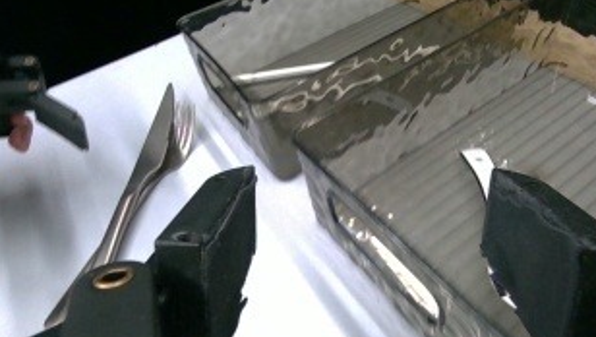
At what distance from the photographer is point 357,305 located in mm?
237

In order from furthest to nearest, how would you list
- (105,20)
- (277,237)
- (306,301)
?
(105,20), (277,237), (306,301)

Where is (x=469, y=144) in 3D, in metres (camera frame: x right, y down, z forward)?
(0.126, -0.018, 0.300)

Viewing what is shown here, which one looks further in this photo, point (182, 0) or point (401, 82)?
point (182, 0)

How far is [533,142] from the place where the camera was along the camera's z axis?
0.954 feet

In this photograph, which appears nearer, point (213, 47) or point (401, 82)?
point (401, 82)

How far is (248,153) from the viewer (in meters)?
0.344

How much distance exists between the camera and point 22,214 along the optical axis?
1.150ft

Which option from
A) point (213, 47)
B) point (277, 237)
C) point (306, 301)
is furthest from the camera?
point (213, 47)

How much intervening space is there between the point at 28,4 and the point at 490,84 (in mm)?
902

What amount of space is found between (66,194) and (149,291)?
0.334 m

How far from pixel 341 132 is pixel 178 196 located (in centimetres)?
14.4

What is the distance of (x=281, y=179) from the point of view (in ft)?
1.028

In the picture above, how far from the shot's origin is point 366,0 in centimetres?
44.4

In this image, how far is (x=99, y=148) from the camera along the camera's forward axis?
38.9 cm

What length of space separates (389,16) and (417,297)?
0.342m

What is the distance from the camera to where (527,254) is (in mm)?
81

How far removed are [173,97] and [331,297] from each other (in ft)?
0.769

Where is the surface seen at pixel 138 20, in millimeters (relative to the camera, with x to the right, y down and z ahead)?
(-365, -342, 991)

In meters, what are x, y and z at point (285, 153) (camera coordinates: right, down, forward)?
(-0.008, -0.010, 0.297)

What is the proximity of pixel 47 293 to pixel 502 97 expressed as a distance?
36.2 centimetres

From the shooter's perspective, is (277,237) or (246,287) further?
(277,237)

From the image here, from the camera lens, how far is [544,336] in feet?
0.247
